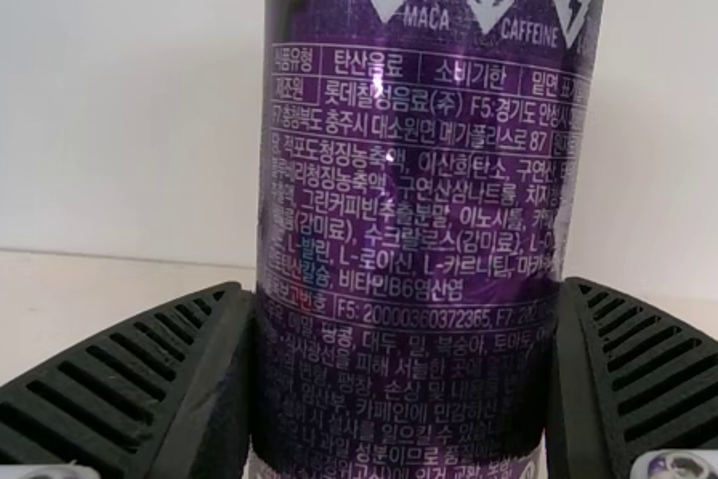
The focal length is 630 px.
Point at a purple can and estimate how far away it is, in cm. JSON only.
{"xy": [412, 188], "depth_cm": 8.8}
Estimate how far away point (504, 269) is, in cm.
9.4
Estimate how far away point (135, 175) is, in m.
0.222
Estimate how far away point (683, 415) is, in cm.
8.4
